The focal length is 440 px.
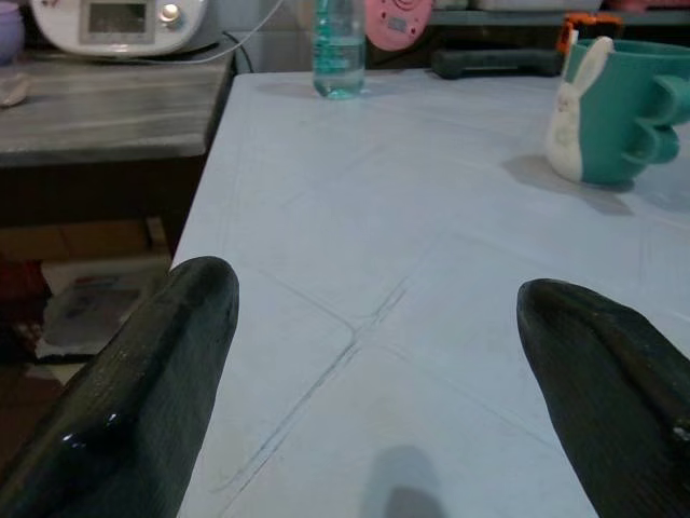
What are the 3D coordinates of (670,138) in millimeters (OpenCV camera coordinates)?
(206, -76, 283)

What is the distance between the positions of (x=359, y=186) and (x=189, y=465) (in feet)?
0.956

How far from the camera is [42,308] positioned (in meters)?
1.068

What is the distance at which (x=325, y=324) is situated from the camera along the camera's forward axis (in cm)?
21.5

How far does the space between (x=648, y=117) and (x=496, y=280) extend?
0.521 ft

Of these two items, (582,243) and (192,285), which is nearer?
(192,285)

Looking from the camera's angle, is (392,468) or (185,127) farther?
(185,127)

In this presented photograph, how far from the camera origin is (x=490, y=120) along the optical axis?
0.495m

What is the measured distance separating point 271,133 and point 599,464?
0.439 meters

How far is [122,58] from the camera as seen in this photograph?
0.732 m

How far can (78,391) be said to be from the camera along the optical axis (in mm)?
59

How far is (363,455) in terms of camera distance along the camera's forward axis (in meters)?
0.156

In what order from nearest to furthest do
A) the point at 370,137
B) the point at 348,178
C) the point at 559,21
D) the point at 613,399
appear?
1. the point at 613,399
2. the point at 348,178
3. the point at 370,137
4. the point at 559,21

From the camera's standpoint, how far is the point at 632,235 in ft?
0.944

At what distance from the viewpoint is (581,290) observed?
8.7cm

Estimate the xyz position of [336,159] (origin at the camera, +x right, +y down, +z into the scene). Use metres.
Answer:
(-0.012, -0.088, 0.398)

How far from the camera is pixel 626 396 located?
0.065m

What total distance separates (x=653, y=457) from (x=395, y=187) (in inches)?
11.80

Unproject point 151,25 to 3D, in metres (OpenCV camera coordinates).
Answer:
(-0.326, -0.379, 0.719)

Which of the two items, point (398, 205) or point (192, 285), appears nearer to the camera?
point (192, 285)

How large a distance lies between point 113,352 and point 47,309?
1054 millimetres

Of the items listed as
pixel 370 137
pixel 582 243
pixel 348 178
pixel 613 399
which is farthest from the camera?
pixel 370 137

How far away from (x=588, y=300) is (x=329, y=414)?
0.116 metres
